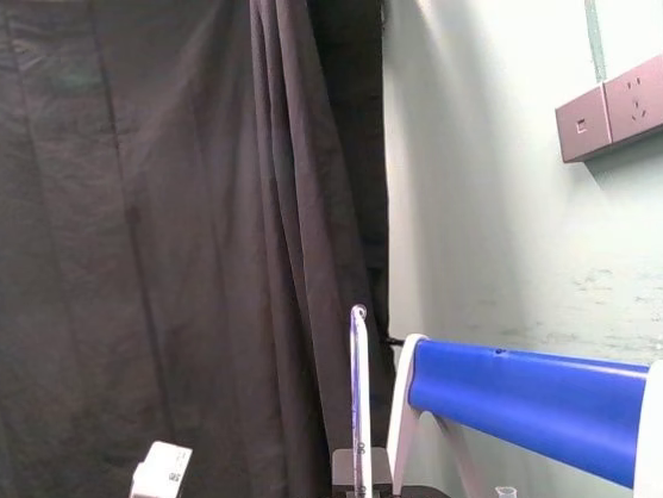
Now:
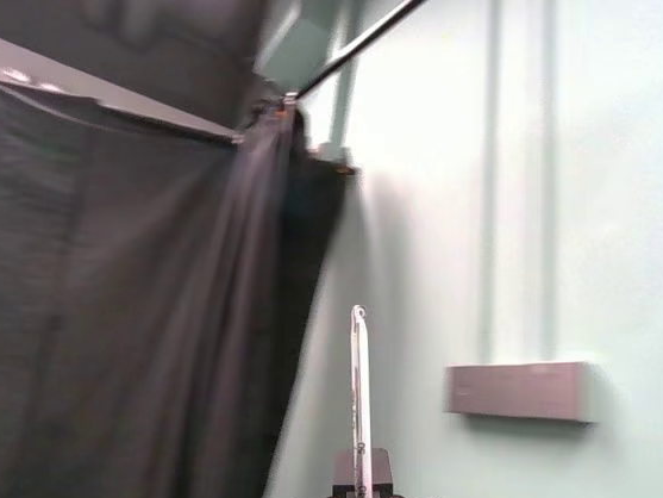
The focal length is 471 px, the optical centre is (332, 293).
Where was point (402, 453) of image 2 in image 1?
[520, 236]
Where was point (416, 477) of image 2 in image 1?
[542, 255]
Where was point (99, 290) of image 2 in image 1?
[161, 171]
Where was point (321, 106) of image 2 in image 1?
out of view
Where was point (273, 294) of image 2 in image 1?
[329, 109]
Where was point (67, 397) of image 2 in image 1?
[171, 280]
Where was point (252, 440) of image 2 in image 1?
[353, 265]
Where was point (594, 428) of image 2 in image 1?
out of view
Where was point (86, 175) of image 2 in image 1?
[104, 57]
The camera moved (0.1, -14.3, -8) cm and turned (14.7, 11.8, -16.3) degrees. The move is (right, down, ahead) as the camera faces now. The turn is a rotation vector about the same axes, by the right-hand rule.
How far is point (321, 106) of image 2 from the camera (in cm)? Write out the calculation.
Same point in image 1: out of view, so can't triangulate
Estimated depth ≈ 171.7 cm
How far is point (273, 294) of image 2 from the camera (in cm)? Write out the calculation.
Same point in image 1: (329, 109)
Lens distortion: small
Corrected for the turn = (329, 109) rotated by (-14.7, -11.8, 16.3) degrees = (268, 228)
Parallax in y = 228 - 294 = -66 px
Pixels from centre = 228 - 293 = -65 px
Depth = (focal length * move down - pixels from centre * move ahead) / parallax = (471 * (-14.3) - (-65) * (-8)) / (-66) = (-6735.3 - 520) / (-66) = -7255.3 / (-66) = 109.9 cm
